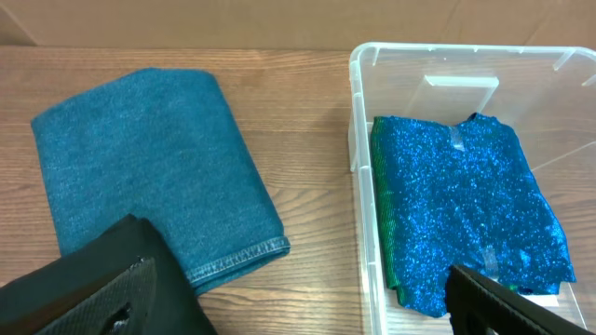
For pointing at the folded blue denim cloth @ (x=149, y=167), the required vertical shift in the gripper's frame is down.
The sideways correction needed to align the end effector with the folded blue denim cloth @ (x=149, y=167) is 17cm to the left.
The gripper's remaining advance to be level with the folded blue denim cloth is 24cm.
